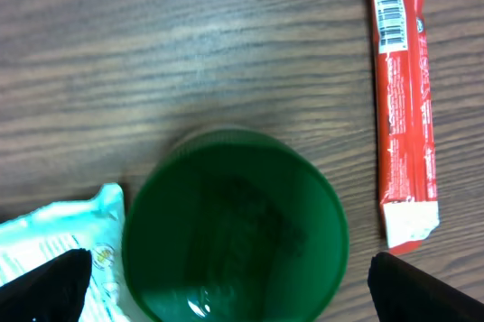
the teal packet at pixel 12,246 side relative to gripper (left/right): left
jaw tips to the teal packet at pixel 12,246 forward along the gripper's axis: 0.04 metres
